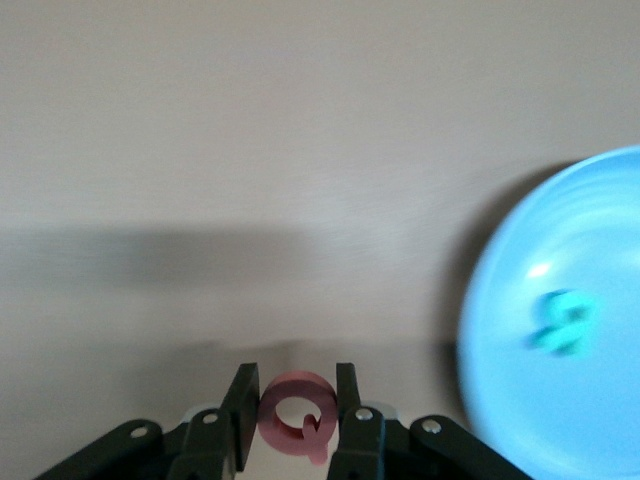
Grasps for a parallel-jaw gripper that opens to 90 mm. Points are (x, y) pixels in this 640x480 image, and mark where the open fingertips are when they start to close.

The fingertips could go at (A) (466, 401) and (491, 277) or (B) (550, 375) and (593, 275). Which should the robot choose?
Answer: B

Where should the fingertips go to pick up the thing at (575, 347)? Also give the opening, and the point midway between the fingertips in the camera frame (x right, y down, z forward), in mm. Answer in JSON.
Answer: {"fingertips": [[552, 383], [574, 262]], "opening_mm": 66, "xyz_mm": [129, 43, 206]}

